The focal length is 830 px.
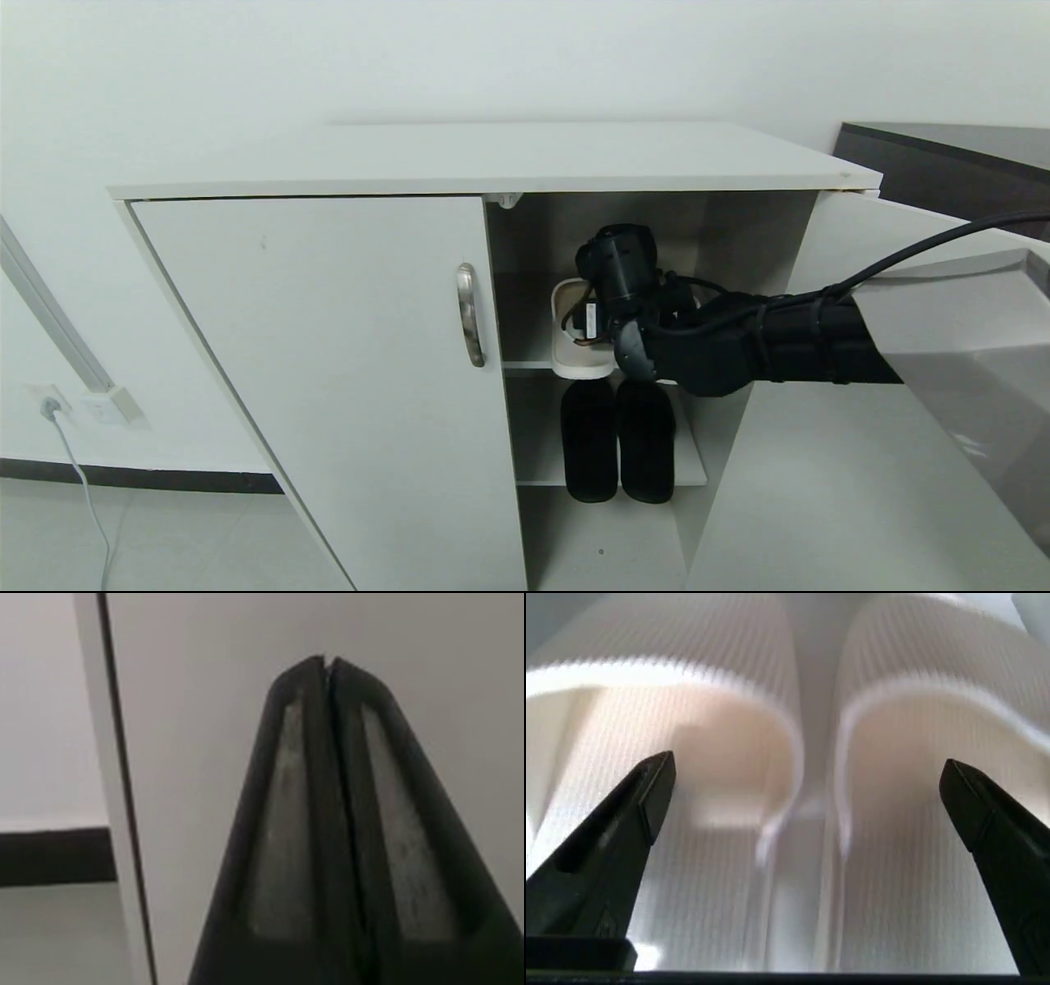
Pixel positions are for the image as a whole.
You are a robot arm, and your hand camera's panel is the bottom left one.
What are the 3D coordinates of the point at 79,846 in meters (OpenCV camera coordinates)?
(-0.166, 0.051, 0.758)

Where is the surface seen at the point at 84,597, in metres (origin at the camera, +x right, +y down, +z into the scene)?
(-0.062, -0.068, 0.285)

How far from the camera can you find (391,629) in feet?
1.040

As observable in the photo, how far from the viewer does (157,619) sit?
11.75 inches

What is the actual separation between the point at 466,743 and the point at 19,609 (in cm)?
37.4

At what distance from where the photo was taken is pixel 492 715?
0.356 meters

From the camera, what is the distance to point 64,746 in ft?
2.268

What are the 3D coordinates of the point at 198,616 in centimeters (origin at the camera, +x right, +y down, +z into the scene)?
(-2.4, -6.4, 30.0)

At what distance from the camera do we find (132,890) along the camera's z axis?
1.308ft

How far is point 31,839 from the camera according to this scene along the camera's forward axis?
74.9 cm

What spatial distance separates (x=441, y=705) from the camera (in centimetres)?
34.8

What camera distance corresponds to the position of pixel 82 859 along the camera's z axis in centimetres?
76.9

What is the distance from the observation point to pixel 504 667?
33.9cm
